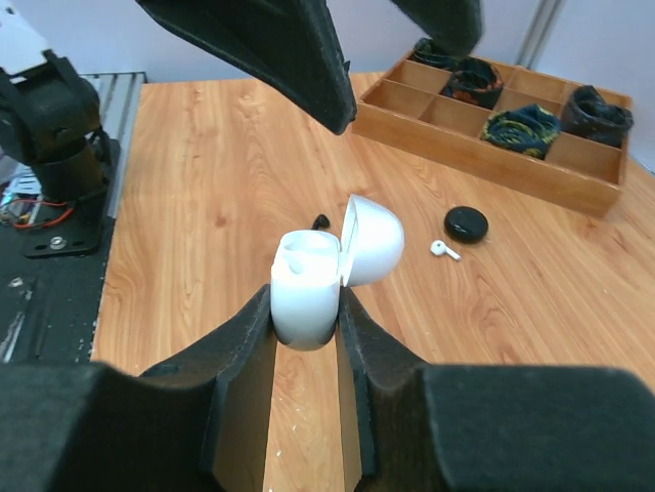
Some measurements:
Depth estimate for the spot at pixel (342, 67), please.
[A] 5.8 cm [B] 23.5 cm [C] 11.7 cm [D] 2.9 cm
[C] 11.7 cm
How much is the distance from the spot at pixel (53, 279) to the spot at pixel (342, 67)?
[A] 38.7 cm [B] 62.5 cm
[A] 38.7 cm
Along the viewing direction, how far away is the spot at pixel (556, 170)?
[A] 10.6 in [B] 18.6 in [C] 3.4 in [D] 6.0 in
[B] 18.6 in
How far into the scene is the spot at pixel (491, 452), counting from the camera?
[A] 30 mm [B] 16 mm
[A] 30 mm
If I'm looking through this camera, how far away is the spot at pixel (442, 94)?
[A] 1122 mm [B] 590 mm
[B] 590 mm
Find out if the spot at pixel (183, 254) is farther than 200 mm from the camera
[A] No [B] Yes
[B] Yes
